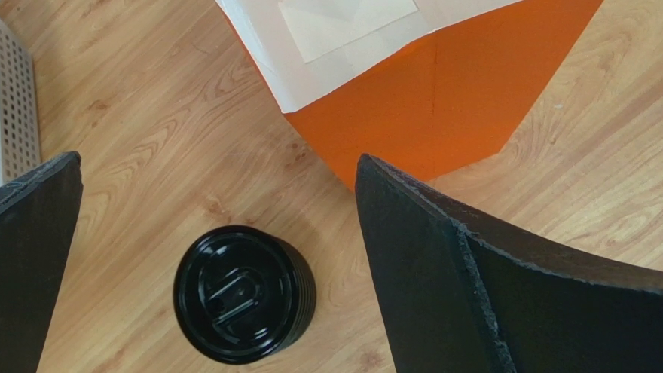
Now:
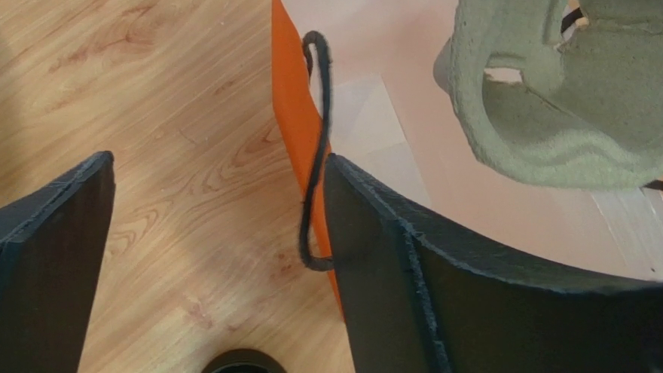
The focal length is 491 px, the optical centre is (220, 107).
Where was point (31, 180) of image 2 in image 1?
[70, 111]
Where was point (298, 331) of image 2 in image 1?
[317, 218]
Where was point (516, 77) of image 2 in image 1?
out of view
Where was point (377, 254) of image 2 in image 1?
on the gripper
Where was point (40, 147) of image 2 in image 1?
[77, 81]
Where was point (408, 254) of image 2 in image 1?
on the gripper
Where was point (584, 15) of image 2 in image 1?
out of view
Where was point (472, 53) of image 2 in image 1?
moved
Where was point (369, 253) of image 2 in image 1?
on the gripper
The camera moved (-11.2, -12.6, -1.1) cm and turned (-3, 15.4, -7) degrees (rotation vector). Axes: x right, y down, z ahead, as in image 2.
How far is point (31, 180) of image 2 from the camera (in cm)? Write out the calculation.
Same point in image 1: (70, 111)
Lens distortion: small
Corrected for the turn = (70, 111) rotated by (3, -15.4, 7) degrees = (-89, 54)
Disparity in y = 54 - 180 = -126 px
Pixels from centre = 54 - 107 = -53 px
Depth = (focal length · move down - pixels from centre · move ahead) / disparity = (491 · (-12.6) - (-53) · (-1.1)) / (-126) = (-6186.6 - 58.3) / (-126) = -6244.9 / (-126) = 49.6 cm
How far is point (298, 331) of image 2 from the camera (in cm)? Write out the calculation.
Same point in image 1: (317, 218)
Lens distortion: small
Corrected for the turn = (317, 218) rotated by (3, -15.4, 7) degrees = (171, 193)
Disparity in y = 193 - 331 = -138 px
Pixels from centre = 193 - 107 = 86 px
Depth = (focal length · move down - pixels from centre · move ahead) / disparity = (491 · (-12.6) - 86 · (-1.1)) / (-138) = (-6186.6 - (-94.6)) / (-138) = -6092 / (-138) = 44.1 cm
